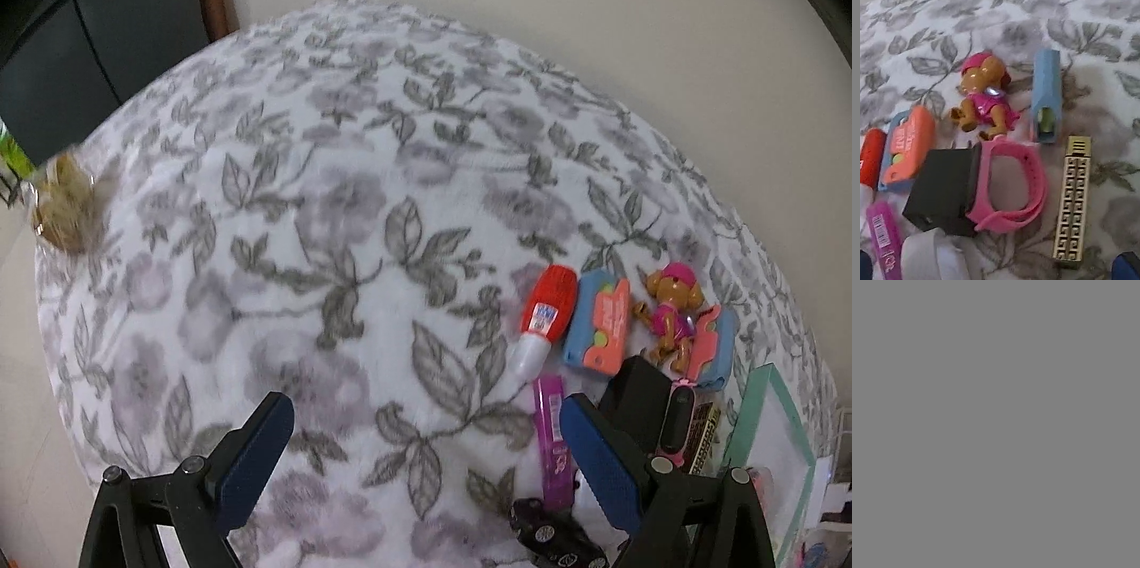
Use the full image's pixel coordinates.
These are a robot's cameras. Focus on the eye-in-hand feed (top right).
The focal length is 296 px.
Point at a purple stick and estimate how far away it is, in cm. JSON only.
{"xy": [886, 250], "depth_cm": 18.2}
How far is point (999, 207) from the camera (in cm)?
19.0
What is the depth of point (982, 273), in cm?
16.9
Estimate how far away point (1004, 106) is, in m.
0.208
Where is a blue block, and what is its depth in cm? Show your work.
Pixel: (1047, 97)
Opposite edges: (1031, 95), (1062, 96)
Apparent span = √((1062 - 1031)² + (96 - 95)²) = 31 px
True span ≈ 1.9 cm
Depth = focal length · true span / apparent span = 296 · 1.9 / 31 = 18.1 cm
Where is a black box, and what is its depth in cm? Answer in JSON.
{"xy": [944, 191], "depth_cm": 17.5}
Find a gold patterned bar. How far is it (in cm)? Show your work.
Pixel: (1073, 202)
Opposite edges: (1058, 200), (1087, 203)
Apparent span = √((1087 - 1058)² + (203 - 200)²) = 29 px
True span ≈ 1.6 cm
Depth = focal length · true span / apparent span = 296 · 1.6 / 29 = 16.3 cm
